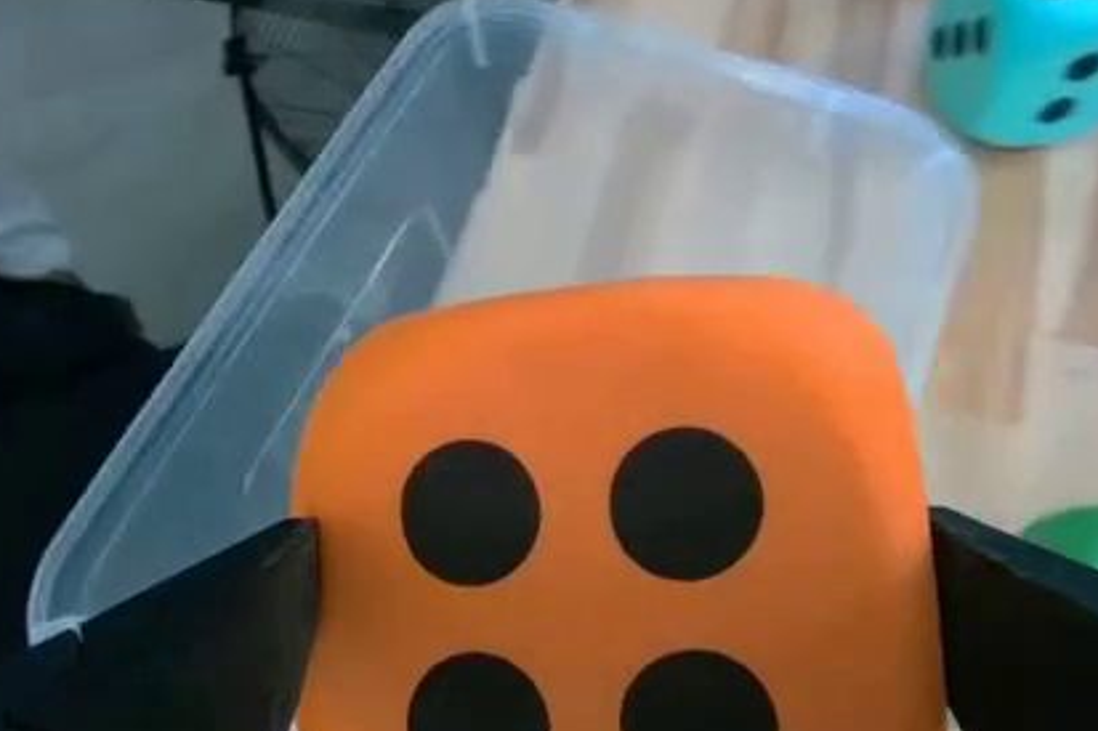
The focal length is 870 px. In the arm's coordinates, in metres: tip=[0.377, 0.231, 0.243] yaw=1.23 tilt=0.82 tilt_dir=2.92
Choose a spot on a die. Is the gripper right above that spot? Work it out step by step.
Die: at (615, 644)
Going straight down, the gripper lands at: (635, 562)
Gap right in the picture ≈ -0.002 m
Gap up in the picture ≈ -0.011 m
Picture right, in the arm's axes = (cos(yaw), sin(yaw)) = (cos(1.23), sin(1.23)) = (0.334, 0.942)
Picture up, in the arm's axes = (-sin(yaw), cos(yaw)) = (-0.942, 0.334)
Move = gap right · picture right + gap up · picture up = -0.002 · (0.334, 0.942) + (-0.011) · (-0.942, 0.334) = (0.010, -0.006) m
Target = tip + move = (0.377, 0.231) + (0.010, -0.006) = (0.387, 0.225) m
Distance to move = √(0.010² + (-0.006)²) = 0.012 m
Lined up (within 0.02 m)? 0.012 < 0.02, so yes
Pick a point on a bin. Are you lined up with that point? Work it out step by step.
Bin: at (240, 341)
Going straight down, the gripper lands at: (635, 562)
Gap right in the picture ≈ -0.114 m
Gap up in the picture ≈ 0.097 m
Picture right, in the arm's axes = (cos(yaw), sin(yaw)) = (cos(1.23), sin(1.23)) = (0.334, 0.942)
Picture up, in the arm's axes = (-sin(yaw), cos(yaw)) = (-0.942, 0.334)
Move = gap right · picture right + gap up · picture up = -0.114 · (0.334, 0.942) + 0.097 · (-0.942, 0.334) = (-0.129, -0.075) m
Target = tip + move = (0.377, 0.231) + (-0.129, -0.075) = (0.248, 0.156) m
Distance to move = √((-0.129)² + (-0.075)²) = 0.149 m
Lined up (within 0.02 m)? 0.149 ≥ 0.02, so no
